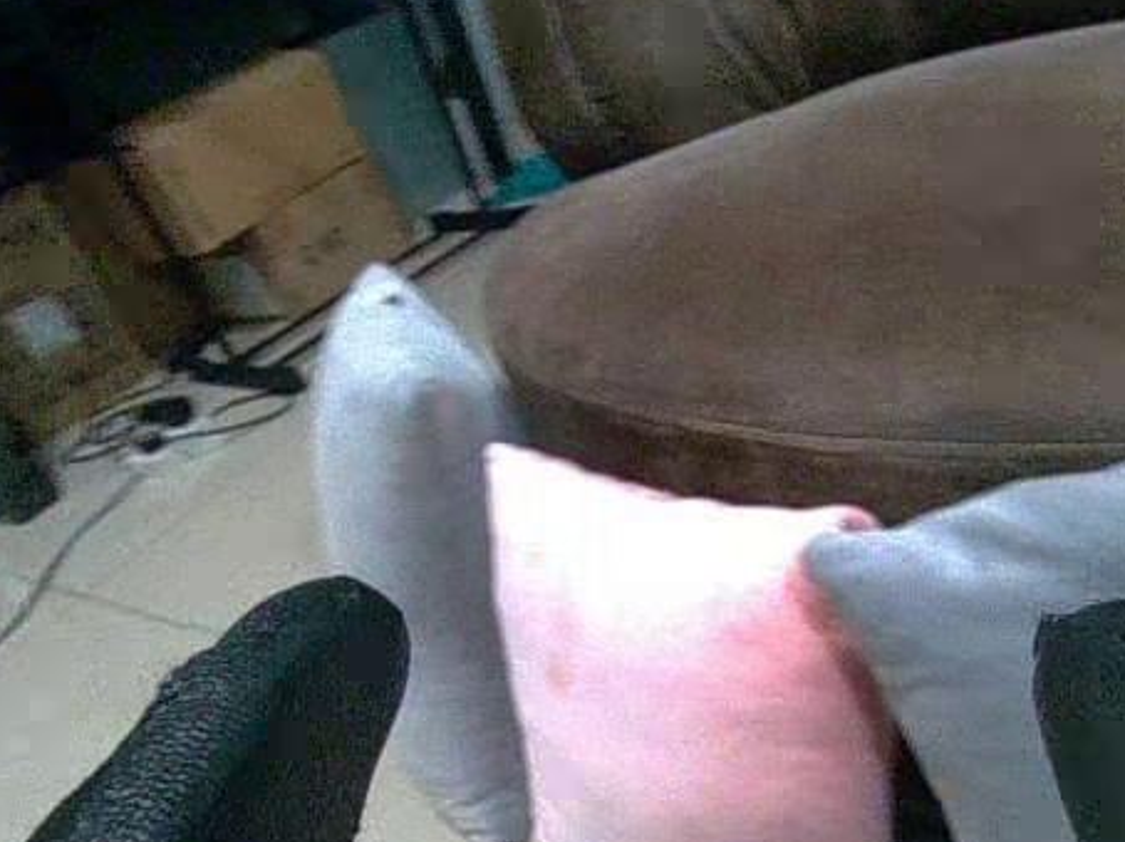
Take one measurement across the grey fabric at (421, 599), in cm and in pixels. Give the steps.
Real size: about 38.7 cm
Edge pixels: (413, 287), (426, 794)
Apparent size = sqrt((426 - 413)^2 + (794 - 287)^2) = 507 px
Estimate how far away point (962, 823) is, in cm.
38.5
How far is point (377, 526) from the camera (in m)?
0.650
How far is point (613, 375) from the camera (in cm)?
54.2
